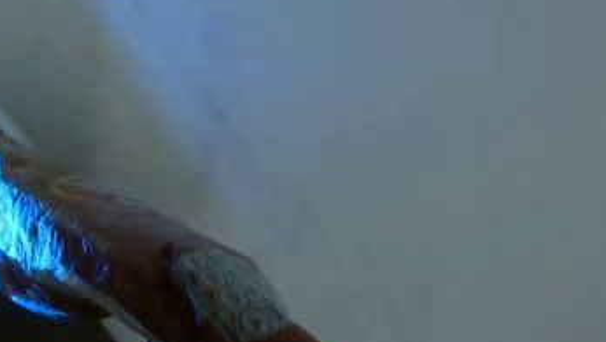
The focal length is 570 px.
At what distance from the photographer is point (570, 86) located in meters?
0.201

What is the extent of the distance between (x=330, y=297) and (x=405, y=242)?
0.160ft

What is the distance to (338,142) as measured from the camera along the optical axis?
229 millimetres

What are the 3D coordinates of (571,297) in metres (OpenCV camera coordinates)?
(0.103, 0.049, 0.245)

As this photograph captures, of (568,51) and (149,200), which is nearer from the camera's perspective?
(568,51)

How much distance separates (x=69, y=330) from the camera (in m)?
0.301

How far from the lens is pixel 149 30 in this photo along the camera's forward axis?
218mm

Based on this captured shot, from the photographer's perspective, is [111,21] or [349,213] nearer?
[111,21]

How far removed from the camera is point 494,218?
0.233m

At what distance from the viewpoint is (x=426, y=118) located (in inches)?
8.51

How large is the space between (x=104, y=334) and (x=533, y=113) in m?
0.251

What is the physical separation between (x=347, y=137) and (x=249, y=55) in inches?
1.95

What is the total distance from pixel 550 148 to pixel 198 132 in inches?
5.18

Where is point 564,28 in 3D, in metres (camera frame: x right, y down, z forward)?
(0.080, -0.044, 0.191)

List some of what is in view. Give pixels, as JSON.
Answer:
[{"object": "orange snack packet", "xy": [121, 265]}]

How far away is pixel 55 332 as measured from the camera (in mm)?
292

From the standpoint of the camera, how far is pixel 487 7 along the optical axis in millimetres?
192

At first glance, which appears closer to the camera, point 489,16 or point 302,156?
point 489,16
